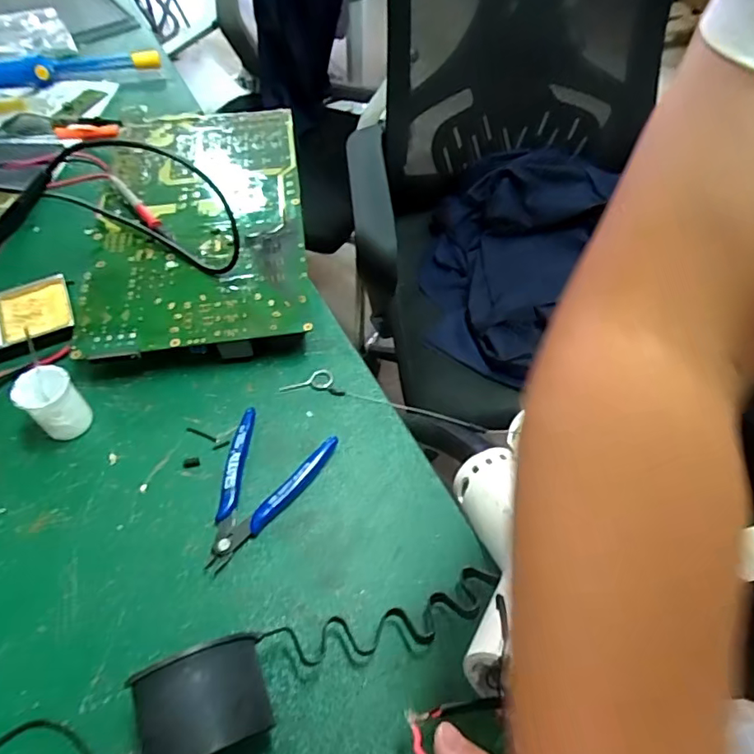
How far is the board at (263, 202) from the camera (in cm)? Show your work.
Opposite edges: (186, 113), (186, 348)
True size ≈ 23.4 cm
Size in the image = 348 - 113 = 235 px
Focal length ≈ 540 px
Distance from the camera = focal length · true size / size in the image = 540 · 23.4 / 235 = 53.8 cm
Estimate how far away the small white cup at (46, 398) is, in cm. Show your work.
Opposite edges: (23, 373), (88, 430)
True size ≈ 6.6 cm
Size in the image = √((88 - 23)² + (430 - 373)²) = 86 px
Distance from the camera = focal length · true size / size in the image = 540 · 6.6 / 86 = 41.4 cm
